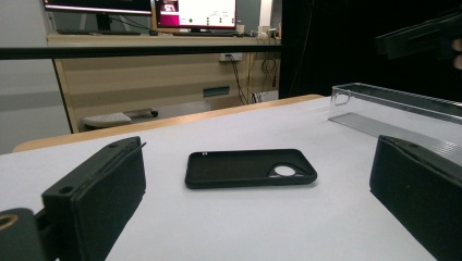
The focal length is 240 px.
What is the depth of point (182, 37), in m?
1.462
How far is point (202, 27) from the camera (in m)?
1.824
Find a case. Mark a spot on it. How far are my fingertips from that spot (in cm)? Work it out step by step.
Where the fingertips would meet: pixel (251, 146), depth: about 11.4 cm
Case: pixel (247, 168), depth: about 32.5 cm
Ahead = object depth - fingertip depth = 32.5 - 11.4 = 21.1 cm
Right of the fingertips: about 1.3 cm
Down from the fingertips: about 4.4 cm
Total distance = sqrt(ahead^2 + right^2 + down^2) = sqrt(21.1^2 + 1.3^2 + 4.4^2) = 21.6 cm
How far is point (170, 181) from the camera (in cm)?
29.8
